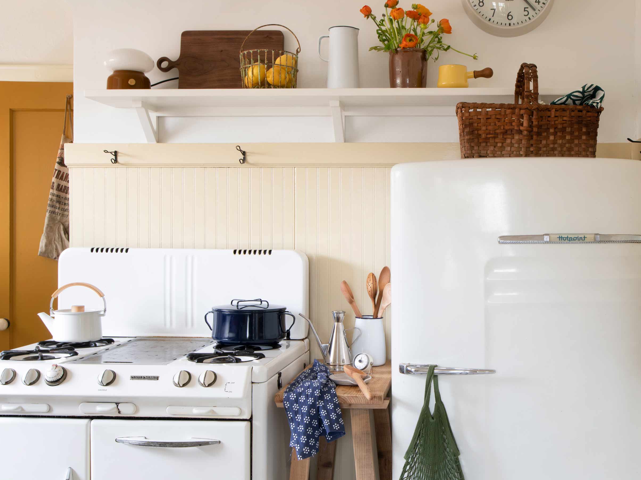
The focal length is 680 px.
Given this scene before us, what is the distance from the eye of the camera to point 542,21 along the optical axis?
234cm

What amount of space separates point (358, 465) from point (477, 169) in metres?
0.96

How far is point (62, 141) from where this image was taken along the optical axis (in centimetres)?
293

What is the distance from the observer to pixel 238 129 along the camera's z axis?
2594 mm

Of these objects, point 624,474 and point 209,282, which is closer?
point 624,474

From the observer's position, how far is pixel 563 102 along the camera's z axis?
2022 mm

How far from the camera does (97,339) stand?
7.89ft

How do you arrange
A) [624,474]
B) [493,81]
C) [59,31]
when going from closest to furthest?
1. [624,474]
2. [493,81]
3. [59,31]

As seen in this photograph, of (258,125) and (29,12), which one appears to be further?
(29,12)

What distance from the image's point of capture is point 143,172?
2.64m

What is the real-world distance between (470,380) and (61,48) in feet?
7.93

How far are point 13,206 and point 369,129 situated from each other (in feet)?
5.61

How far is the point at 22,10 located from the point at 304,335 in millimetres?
1977

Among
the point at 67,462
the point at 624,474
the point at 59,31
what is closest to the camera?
the point at 624,474

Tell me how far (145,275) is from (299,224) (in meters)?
0.59

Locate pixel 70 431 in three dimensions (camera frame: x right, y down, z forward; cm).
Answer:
(-69, 54, 201)

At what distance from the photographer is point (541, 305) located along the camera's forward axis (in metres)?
1.73

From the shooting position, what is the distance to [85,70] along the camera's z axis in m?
2.70

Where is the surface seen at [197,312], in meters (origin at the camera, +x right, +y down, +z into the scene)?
(-0.43, 0.26, 2.54)

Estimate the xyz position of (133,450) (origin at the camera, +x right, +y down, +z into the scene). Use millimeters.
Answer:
(-510, 589, 1960)

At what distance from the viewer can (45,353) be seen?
2.22 m

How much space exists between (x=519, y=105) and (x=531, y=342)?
697 millimetres

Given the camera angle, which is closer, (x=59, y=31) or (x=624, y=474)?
(x=624, y=474)
